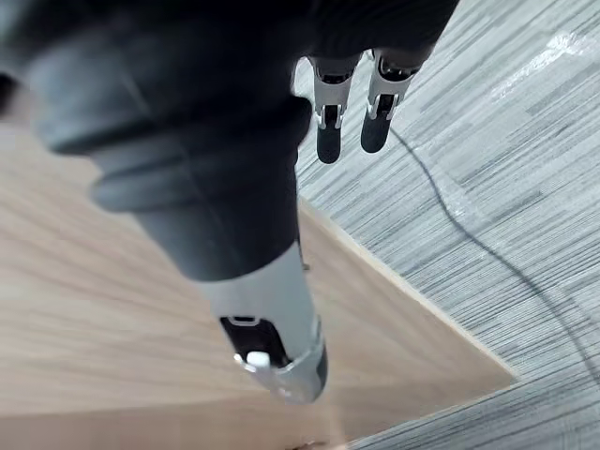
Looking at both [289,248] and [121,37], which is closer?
[121,37]

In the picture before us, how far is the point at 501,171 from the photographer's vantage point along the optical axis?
2.341 feet

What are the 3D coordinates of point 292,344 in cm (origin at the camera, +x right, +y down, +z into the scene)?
(0.0, 2.6, 6.8)

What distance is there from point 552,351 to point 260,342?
0.686 metres

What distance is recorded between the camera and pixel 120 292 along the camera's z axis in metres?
0.120

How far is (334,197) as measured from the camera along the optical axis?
3.521ft

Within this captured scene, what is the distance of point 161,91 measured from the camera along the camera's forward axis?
43 mm

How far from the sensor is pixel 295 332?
0.068 meters

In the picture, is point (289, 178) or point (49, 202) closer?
point (289, 178)

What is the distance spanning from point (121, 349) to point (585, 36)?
118.0cm

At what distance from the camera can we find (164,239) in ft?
0.182

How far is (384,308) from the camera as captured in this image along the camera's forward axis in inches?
7.77

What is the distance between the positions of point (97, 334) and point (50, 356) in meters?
0.036

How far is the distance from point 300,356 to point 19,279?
11.1 centimetres

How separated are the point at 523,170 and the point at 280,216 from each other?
84.9 cm

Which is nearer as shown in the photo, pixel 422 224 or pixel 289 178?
pixel 289 178

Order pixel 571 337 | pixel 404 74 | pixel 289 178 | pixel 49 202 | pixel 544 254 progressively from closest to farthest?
1. pixel 289 178
2. pixel 49 202
3. pixel 404 74
4. pixel 571 337
5. pixel 544 254

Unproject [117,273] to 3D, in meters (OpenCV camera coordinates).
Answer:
(-0.068, 0.015, 0.111)

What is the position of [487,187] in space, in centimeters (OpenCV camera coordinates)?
(49.8, -12.3, 71.8)

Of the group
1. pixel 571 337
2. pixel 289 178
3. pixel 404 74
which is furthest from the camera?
pixel 571 337

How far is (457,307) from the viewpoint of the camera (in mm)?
650

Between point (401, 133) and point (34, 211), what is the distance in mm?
1066

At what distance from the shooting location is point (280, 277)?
6.1cm
